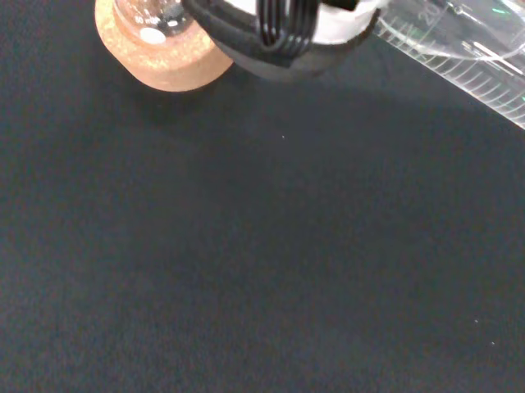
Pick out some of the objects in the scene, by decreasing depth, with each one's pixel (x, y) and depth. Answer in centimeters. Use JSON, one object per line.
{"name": "cork ring stand", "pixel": [194, 61], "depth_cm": 26.1}
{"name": "round glass flask", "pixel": [153, 22], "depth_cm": 25.6}

